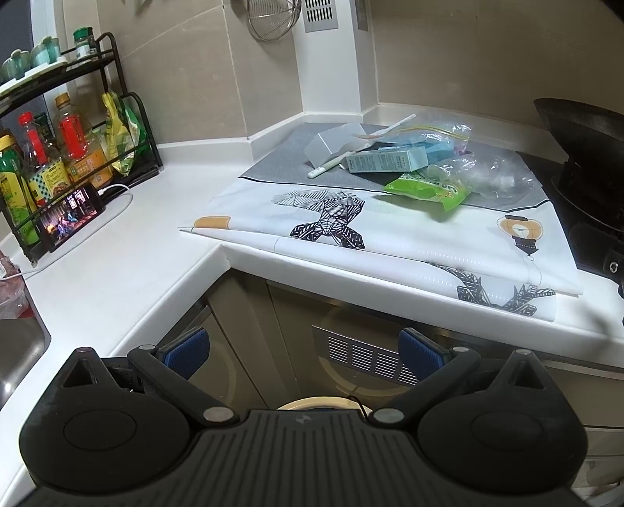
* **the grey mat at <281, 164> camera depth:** 50.5 centimetres
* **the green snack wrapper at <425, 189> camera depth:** 31.5 centimetres
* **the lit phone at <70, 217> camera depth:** 45.9 centimetres
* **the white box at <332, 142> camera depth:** 43.7 centimetres
